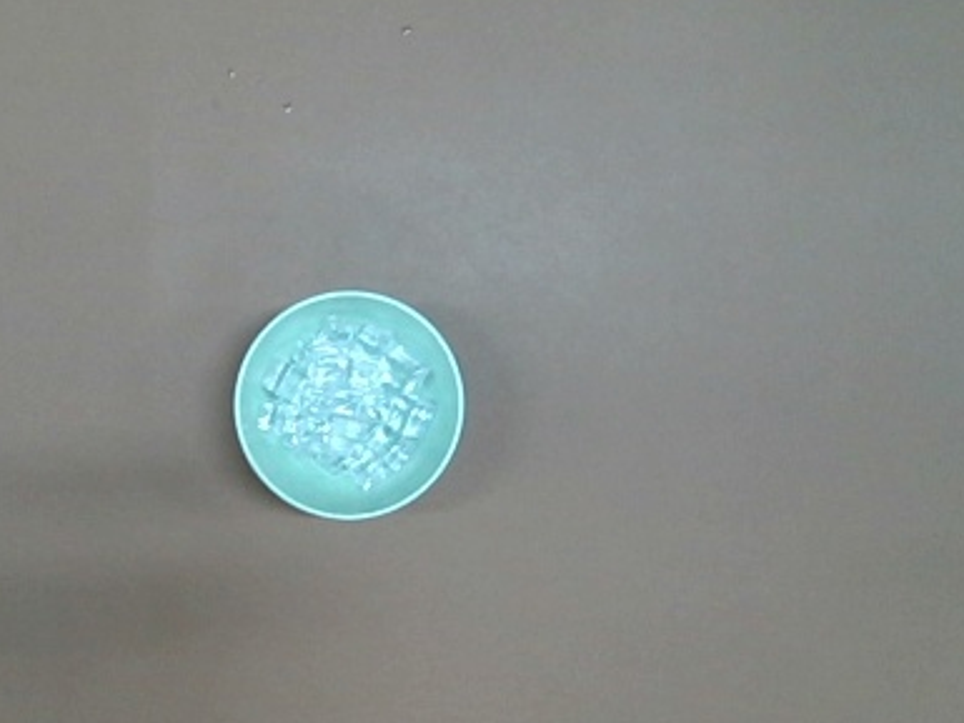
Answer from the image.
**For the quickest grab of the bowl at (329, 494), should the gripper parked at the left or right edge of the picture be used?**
Left.

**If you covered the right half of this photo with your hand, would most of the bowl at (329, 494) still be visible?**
Yes.

